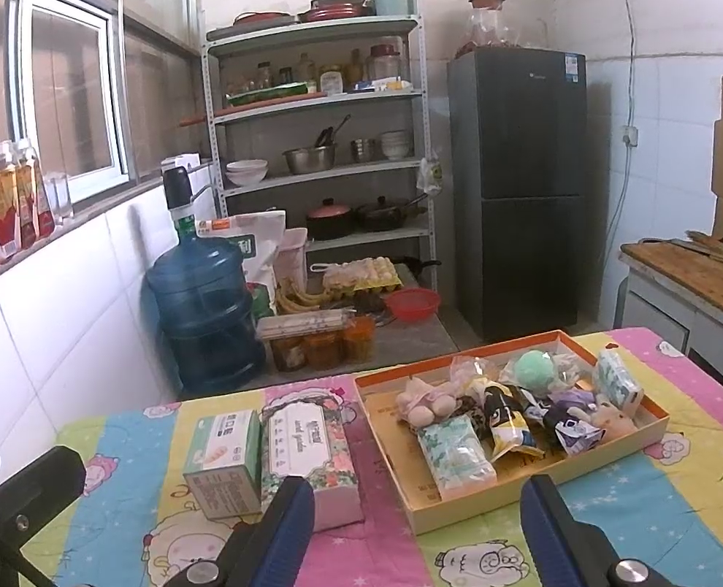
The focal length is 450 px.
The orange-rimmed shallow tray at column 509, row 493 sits 35cm from the camera.
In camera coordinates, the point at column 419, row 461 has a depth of 43cm.
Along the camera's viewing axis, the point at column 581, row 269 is 216cm out.
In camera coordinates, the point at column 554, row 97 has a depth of 178cm.
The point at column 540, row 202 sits 200cm from the camera.
